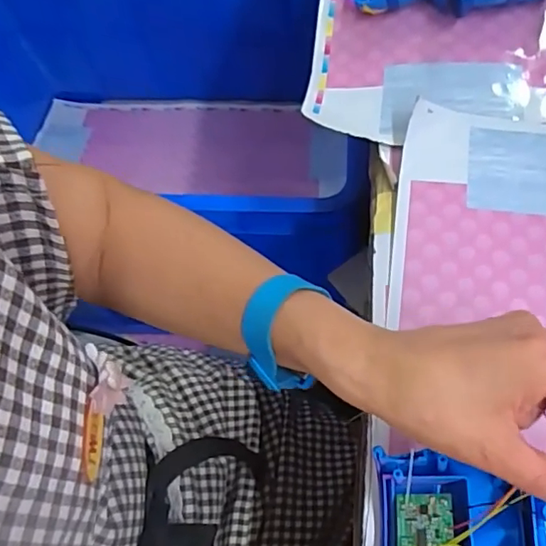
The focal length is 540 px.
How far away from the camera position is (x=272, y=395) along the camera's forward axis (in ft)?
1.802

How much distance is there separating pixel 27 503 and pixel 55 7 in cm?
89.8

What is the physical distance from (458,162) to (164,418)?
0.971 ft

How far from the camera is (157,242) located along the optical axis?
319 mm

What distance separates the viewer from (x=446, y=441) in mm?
221

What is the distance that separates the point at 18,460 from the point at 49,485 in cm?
2.0

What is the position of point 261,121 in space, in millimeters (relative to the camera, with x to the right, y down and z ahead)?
(-10, -264, 1016)

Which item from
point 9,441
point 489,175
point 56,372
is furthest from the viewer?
point 489,175

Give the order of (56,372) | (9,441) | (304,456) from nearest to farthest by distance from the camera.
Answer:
(9,441), (56,372), (304,456)

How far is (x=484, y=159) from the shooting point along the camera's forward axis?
38.3 centimetres

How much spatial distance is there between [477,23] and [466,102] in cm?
8.5

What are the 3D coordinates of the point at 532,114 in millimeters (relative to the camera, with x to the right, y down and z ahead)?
(197, -120, 395)

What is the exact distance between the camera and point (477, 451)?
0.716 feet

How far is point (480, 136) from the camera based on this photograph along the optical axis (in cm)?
39.1

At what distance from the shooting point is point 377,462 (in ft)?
0.926

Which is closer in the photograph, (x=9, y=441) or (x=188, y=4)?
(x=9, y=441)

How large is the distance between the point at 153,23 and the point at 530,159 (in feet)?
2.412

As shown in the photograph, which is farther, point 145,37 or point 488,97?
point 145,37

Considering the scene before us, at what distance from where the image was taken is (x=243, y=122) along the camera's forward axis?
1025 mm

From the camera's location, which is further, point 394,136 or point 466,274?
point 394,136

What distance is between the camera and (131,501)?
35.9 centimetres

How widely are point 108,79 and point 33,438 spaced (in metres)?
0.925

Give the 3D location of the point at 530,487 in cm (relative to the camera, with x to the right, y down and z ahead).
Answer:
(11.6, 9.7, 22.0)
